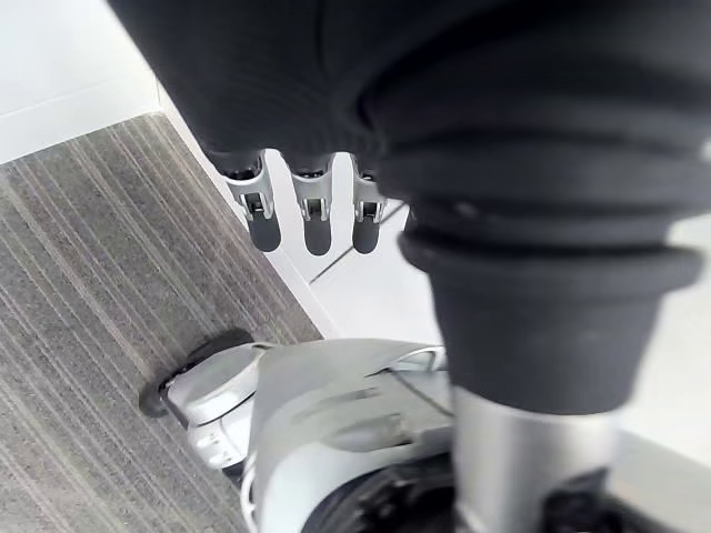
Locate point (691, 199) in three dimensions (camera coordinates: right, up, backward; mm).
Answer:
(55, 13, -58)

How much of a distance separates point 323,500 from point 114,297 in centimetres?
51.5

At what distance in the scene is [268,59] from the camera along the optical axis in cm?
5.9

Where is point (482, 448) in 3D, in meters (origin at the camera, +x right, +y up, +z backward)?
(0.024, -0.036, -0.069)

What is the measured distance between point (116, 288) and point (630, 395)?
580mm

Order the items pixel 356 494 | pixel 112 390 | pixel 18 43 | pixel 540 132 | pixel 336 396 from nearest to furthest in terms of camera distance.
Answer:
pixel 540 132
pixel 356 494
pixel 336 396
pixel 18 43
pixel 112 390

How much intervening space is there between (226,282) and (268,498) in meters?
0.478

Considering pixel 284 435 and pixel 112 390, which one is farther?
pixel 112 390

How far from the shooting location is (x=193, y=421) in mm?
366

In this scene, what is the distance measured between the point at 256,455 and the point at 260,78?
12.8cm

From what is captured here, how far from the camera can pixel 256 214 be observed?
0.523 ft

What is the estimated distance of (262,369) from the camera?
197mm

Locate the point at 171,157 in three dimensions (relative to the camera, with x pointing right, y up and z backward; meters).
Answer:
(-0.318, 0.189, -0.542)

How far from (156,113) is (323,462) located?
638 mm

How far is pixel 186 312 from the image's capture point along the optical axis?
1.666ft

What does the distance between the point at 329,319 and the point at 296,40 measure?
1.757 ft

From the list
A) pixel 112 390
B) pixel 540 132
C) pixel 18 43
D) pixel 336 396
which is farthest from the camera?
pixel 112 390

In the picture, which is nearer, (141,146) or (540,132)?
(540,132)

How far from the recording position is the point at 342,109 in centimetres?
6.7

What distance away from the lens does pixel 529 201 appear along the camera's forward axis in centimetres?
5.4

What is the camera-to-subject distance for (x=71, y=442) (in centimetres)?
42.9

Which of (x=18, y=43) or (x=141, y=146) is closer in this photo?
(x=18, y=43)

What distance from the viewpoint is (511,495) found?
6.7 centimetres
